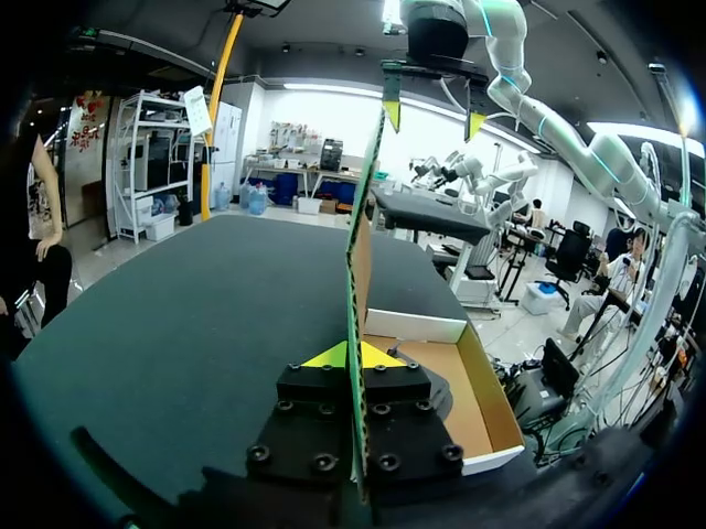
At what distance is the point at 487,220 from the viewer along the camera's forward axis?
1.73 metres

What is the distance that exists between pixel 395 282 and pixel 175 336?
0.38 meters

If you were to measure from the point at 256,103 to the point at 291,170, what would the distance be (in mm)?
1837

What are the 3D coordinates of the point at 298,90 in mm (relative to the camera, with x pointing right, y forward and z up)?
(-1207, 3935, 3596)

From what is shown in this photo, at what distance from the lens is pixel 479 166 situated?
123.5 cm

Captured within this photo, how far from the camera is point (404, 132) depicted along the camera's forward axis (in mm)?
4224

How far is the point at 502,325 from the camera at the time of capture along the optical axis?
166.4cm

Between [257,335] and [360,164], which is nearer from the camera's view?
[257,335]

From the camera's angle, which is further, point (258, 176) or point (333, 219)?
point (258, 176)

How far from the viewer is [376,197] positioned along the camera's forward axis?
1732mm

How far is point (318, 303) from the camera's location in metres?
0.34

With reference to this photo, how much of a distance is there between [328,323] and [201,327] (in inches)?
6.65

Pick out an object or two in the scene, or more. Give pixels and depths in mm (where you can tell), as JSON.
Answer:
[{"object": "lid", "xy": [362, 254]}, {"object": "tray", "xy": [442, 368], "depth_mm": 243}]

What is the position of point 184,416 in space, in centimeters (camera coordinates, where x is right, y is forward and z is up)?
(-15.1, 12.9, -14.1)

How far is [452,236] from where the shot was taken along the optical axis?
1.33 meters

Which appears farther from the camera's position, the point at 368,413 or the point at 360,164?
the point at 360,164

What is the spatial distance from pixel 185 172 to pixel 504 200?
14.015ft

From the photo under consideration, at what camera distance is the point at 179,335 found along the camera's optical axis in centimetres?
21.3
